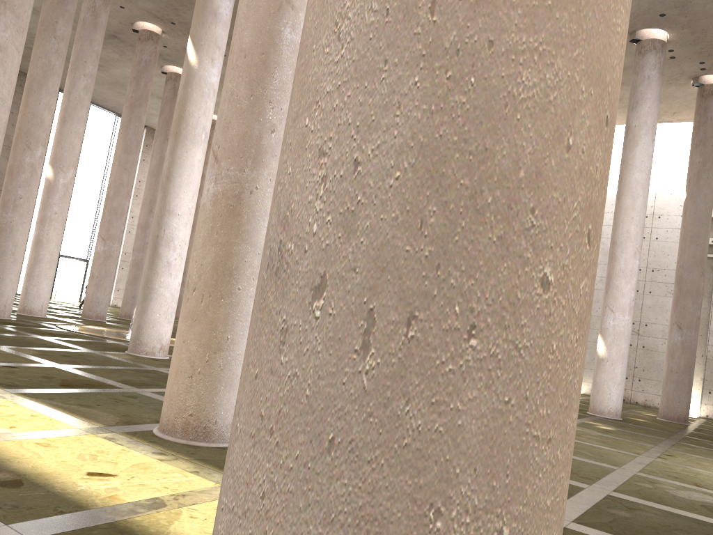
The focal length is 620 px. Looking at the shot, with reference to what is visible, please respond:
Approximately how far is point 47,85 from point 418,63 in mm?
17700

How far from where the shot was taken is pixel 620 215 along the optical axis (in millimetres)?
16592

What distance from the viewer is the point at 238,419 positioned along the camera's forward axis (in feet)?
4.44

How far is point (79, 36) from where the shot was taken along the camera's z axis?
1899 cm

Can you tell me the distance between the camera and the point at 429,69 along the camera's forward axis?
1185 mm

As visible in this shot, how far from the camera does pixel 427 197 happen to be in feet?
3.79

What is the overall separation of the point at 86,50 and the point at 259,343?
67.5 ft

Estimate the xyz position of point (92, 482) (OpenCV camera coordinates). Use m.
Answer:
(-1.82, 1.48, 4.26)

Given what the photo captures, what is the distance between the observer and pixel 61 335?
14.0 metres

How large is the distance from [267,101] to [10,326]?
11.1m

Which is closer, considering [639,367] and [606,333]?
[606,333]

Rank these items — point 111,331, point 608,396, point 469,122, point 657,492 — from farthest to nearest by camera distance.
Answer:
point 111,331, point 608,396, point 657,492, point 469,122

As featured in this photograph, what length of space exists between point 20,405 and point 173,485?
271cm

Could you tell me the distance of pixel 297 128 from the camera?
1362mm

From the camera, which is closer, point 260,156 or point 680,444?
point 260,156

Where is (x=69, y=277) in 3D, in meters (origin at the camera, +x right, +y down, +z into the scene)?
(-20.49, 0.72, 44.06)

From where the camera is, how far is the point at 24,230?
1606cm

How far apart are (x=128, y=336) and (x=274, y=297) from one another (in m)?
16.8

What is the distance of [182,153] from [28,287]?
8.69 meters

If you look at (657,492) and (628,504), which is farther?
(657,492)

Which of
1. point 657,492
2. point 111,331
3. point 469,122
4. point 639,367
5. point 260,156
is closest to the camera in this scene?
point 469,122

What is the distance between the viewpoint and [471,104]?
3.84ft

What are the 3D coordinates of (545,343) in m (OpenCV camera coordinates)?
(0.37, 0.15, 1.20)
